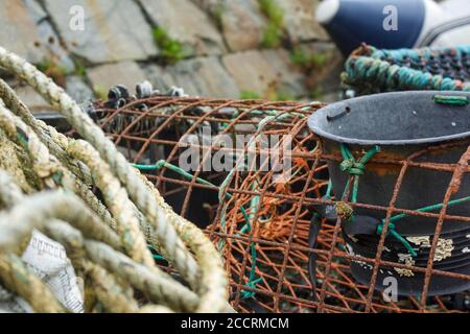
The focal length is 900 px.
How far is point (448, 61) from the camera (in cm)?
211.1
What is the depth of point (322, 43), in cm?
346.4
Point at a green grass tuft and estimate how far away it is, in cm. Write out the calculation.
Location: (167, 46)
Edge pixels: (154, 28), (179, 60)
Apparent size = √((179 − 154)² + (60 − 28)²) = 41 px
True size ≈ 13.0 cm
Depth = focal length × true size / apparent size = 900 × 13.0 / 41 = 285.4 cm
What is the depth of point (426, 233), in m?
1.435
